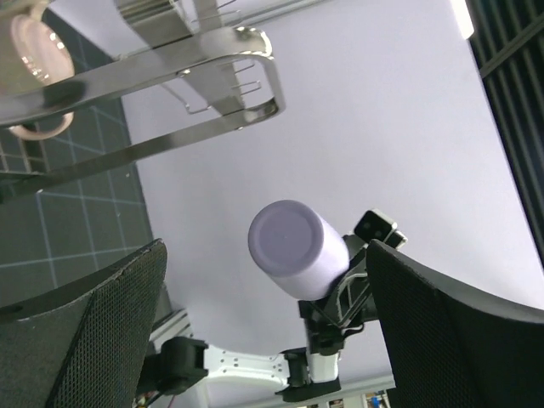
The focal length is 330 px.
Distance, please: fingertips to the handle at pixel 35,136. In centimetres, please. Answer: The gap is 43.0 centimetres.
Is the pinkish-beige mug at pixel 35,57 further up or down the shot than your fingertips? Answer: The pinkish-beige mug at pixel 35,57 is further up in the shot.
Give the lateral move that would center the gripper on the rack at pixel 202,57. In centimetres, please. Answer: 4.1 centimetres left to line up with the rack at pixel 202,57.
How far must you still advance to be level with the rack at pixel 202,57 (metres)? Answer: Approximately 0.130 metres.
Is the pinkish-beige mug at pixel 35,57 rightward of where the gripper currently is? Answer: No.
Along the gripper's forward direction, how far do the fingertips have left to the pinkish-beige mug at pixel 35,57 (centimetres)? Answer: The pinkish-beige mug at pixel 35,57: 27.6 centimetres.
